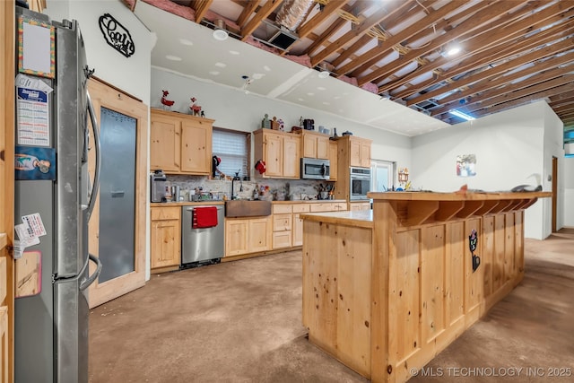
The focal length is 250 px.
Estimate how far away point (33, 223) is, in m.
0.978
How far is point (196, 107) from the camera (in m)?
4.152
